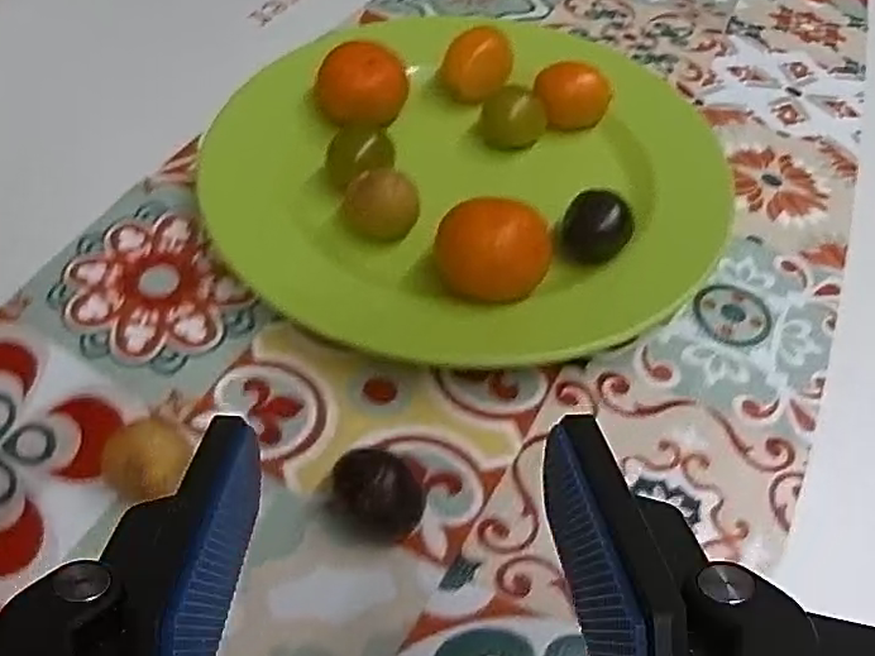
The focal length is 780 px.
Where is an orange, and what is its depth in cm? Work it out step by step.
Pixel: (492, 247)
Endpoints: (434, 250), (551, 250)
Size in pixels = 551 - 434 = 117 px
True size ≈ 4.0 cm
Depth = focal length × true size / size in pixels = 780 × 4.0 / 117 = 26.7 cm
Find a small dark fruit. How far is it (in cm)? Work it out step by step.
Pixel: (597, 224)
Endpoints: (567, 255), (623, 199)
Size in pixels = √((623 - 567)² + (255 - 199)²) = 79 px
True size ≈ 2.9 cm
Depth = focal length × true size / size in pixels = 780 × 2.9 / 79 = 28.6 cm
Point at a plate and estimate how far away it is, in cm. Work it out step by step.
Pixel: (267, 201)
Endpoints: (197, 170), (730, 217)
Size in pixels = √((730 - 197)² + (217 - 170)²) = 535 px
True size ≈ 21.4 cm
Depth = focal length × true size / size in pixels = 780 × 21.4 / 535 = 31.2 cm
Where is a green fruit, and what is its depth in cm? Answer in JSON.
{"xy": [513, 115], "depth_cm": 33.0}
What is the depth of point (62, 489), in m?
0.225
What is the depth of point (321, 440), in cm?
24.2
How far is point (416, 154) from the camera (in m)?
0.340
